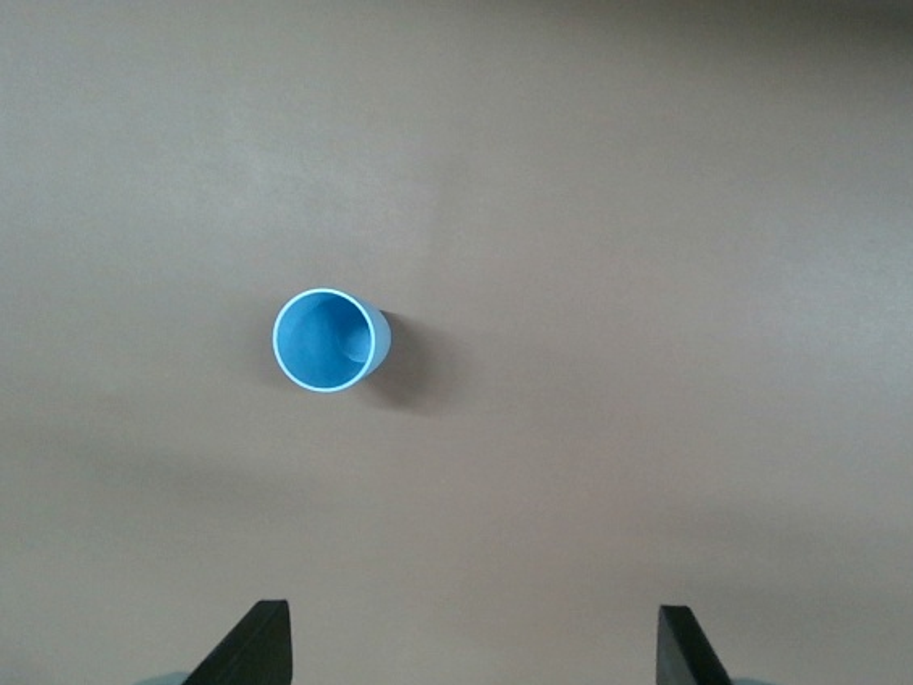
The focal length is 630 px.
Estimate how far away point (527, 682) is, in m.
0.609
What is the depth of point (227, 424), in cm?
59.0
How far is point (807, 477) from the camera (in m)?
0.575
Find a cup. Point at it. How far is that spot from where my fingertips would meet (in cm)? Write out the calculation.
Where the fingertips would meet: pixel (480, 617), depth: about 16.4 cm
Cup: pixel (332, 341), depth: about 57.0 cm
Forward = object depth - fingertip depth = 57.0 - 16.4 = 40.6 cm
Right of the fingertips: about -16.2 cm
Down from the fingertips: about -10.4 cm
Total distance = sqrt(forward^2 + right^2 + down^2) = sqrt(40.6^2 + (-16.2)^2 + (-10.4)^2) = 44.9 cm
